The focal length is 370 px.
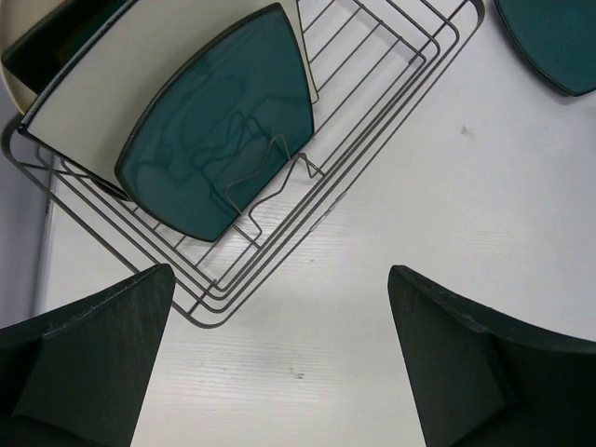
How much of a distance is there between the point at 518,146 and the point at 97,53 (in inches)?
18.27

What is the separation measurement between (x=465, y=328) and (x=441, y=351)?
0.055 feet

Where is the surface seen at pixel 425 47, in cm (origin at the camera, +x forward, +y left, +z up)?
(45.7, -16.6, 22.9)

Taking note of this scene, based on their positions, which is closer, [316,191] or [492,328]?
[492,328]

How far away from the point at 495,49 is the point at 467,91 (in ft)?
0.235

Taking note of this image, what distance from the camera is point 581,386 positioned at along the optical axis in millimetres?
52

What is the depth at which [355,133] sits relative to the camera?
44.0cm

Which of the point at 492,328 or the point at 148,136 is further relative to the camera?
the point at 148,136

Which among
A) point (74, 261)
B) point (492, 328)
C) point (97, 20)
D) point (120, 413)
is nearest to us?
point (492, 328)

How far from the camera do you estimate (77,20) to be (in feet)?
0.705

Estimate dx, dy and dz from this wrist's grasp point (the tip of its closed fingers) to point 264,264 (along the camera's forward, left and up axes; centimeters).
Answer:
(26.2, 2.7, -2.2)

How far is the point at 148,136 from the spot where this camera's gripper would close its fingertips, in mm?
150

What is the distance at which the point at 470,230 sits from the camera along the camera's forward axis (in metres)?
0.437

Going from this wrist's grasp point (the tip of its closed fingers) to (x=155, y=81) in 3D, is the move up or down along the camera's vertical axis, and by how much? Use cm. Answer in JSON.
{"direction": "up", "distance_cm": 11.4}

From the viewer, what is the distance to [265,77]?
290mm

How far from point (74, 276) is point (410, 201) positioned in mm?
395

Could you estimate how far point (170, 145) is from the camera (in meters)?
0.259

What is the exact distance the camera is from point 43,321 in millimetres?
86

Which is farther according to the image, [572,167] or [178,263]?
[572,167]

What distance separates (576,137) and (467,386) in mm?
516

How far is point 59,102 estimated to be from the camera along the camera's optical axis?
199mm

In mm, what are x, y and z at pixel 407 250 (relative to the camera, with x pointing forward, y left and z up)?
(430, -134, -25)

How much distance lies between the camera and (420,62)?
455 millimetres

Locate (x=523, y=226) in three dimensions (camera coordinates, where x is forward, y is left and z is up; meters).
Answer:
(0.442, -0.281, 0.003)

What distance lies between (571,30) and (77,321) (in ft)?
1.988

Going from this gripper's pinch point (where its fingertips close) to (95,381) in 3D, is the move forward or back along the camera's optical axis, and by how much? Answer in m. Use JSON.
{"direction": "back", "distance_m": 0.058}

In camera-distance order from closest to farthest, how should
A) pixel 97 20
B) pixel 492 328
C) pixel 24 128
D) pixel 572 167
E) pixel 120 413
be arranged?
pixel 492 328
pixel 120 413
pixel 24 128
pixel 97 20
pixel 572 167
